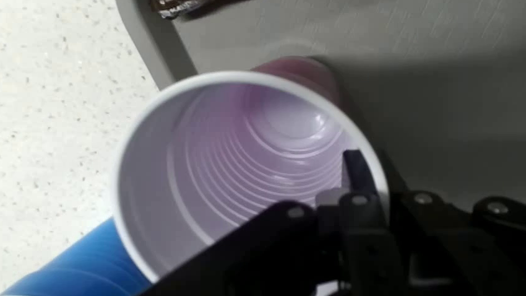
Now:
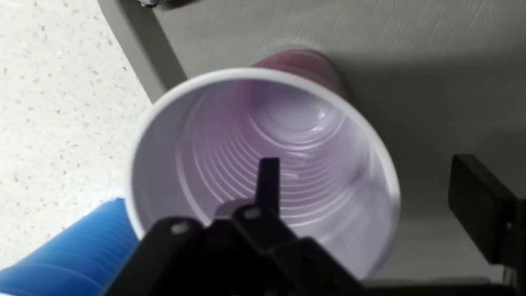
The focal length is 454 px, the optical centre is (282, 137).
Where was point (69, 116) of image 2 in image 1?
[89, 124]
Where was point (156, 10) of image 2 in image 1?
[175, 22]
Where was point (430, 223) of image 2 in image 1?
hidden
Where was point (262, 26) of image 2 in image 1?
[278, 36]
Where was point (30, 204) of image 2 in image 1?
[49, 210]
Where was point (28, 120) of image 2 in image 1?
[49, 128]
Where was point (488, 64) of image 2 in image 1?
[499, 73]
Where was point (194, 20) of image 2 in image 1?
[211, 31]
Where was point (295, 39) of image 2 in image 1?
[310, 49]
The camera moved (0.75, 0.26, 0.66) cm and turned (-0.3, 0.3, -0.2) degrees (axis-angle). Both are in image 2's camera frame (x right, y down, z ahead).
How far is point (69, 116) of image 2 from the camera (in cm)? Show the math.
Same point in image 1: (89, 124)
Lens distortion: small
Corrected for the turn = (89, 124) rotated by (0.3, -0.3, 0.2) degrees = (86, 121)
Disparity in x = 86 − 69 = 17 px
Pixels from centre = 86 − 282 = -196 px
Depth = (focal length × move right − pixels from centre × move ahead) ÷ disparity = (454 × 0.75 − (-196) × 0.66) ÷ 17 = (340.5 − (-129.36)) ÷ 17 = 469.86 ÷ 17 = 27.6 cm
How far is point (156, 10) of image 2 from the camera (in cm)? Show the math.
Same point in image 1: (175, 22)
Lens distortion: small
Corrected for the turn = (175, 22) rotated by (0.3, -0.3, 0.2) degrees = (173, 19)
Disparity in x = 173 − 156 = 17 px
Pixels from centre = 173 − 282 = -109 px
Depth = (focal length × move right − pixels from centre × move ahead) ÷ disparity = (454 × 0.75 − (-109) × 0.66) ÷ 17 = (340.5 − (-71.94)) ÷ 17 = 412.44 ÷ 17 = 24.3 cm
